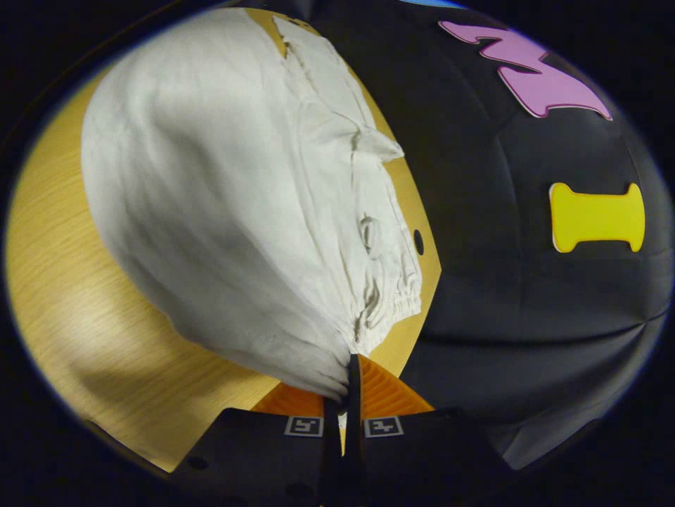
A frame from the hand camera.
I'd like the distance from the camera to the spot at (422, 306). Roughly 36.7 cm from the viewpoint.
If you stretched a string from the spot at (408, 177) straight to the black wall at (521, 317), how long would it be? It's about 49.4 cm.
How far do you reckon the gathered elastic waist at (398, 303) is from the spot at (425, 274)? Roughly 19.1 cm in a straight line.
Who's farther from the camera here, the spot at (326, 195) or the black wall at (521, 317)? The black wall at (521, 317).
How far into the scene is the gathered elastic waist at (398, 303), counting from the camera? I'd say 25.8 cm.
